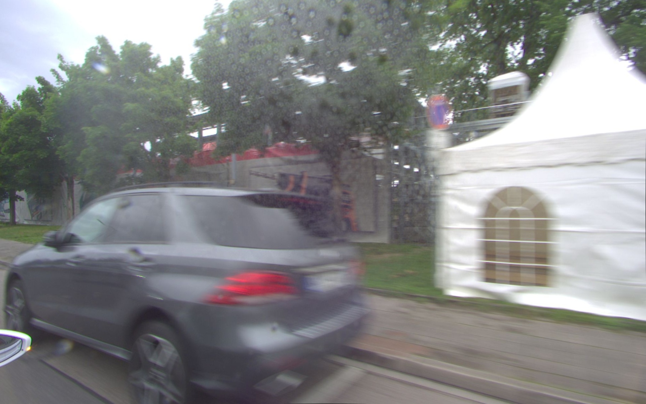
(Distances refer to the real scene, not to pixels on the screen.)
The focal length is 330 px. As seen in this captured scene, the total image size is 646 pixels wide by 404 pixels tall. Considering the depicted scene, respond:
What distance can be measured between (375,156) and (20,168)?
65.6 ft

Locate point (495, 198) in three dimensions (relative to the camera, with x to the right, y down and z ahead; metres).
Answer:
(2.56, -0.14, 4.92)

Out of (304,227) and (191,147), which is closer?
(304,227)

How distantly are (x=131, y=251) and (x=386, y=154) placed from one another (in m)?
9.64

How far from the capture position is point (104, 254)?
2877 millimetres

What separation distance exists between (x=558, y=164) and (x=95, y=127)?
1620cm

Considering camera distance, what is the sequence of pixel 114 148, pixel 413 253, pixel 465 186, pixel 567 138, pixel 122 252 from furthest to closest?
pixel 114 148, pixel 413 253, pixel 465 186, pixel 567 138, pixel 122 252

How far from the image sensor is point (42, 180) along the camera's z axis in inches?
763

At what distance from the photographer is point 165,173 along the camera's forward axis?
14431 mm

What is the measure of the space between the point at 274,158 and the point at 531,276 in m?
10.5

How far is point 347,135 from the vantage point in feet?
28.2

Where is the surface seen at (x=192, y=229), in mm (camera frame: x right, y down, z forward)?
(-976, 154, 2461)

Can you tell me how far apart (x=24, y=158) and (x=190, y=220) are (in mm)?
21801

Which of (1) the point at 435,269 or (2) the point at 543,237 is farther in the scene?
(2) the point at 543,237

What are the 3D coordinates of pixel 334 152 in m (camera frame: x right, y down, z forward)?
(0.28, -1.39, 8.48)

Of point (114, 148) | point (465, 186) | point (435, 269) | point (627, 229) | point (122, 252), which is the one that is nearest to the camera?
point (122, 252)

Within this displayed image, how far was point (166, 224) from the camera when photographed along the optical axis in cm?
266

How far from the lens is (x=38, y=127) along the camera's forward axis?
701 inches

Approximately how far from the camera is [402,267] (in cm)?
745

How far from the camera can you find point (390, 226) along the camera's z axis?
484 inches

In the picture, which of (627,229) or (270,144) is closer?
(627,229)

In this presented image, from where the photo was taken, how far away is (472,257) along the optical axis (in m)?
5.24

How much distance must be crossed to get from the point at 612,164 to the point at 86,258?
6176 mm
